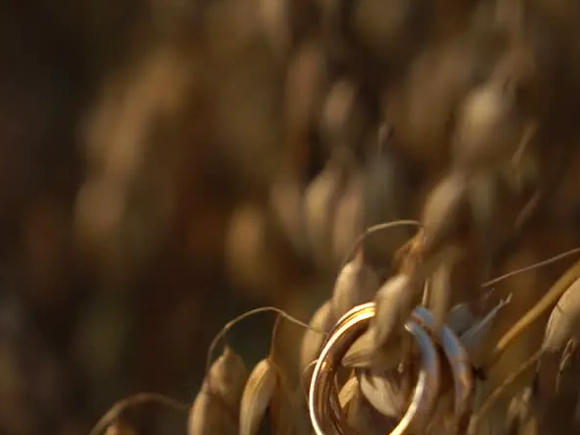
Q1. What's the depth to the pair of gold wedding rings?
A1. About 30 centimeters.

